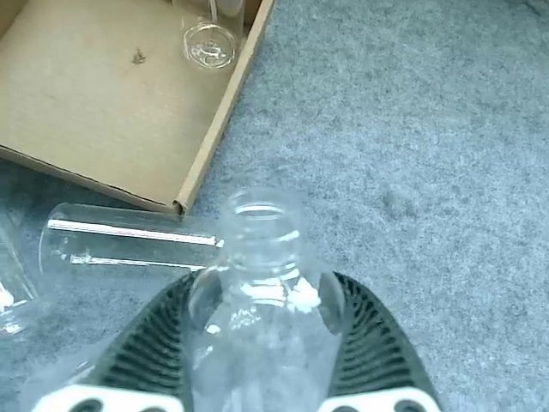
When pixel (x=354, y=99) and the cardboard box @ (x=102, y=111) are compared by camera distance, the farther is pixel (x=354, y=99).
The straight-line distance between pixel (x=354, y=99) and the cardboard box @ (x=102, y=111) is 6.6 in.
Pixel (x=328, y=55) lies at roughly 11.1 in from the camera.
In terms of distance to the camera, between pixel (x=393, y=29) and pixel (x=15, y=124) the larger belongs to pixel (x=393, y=29).
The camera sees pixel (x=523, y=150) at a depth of 11.5 in.
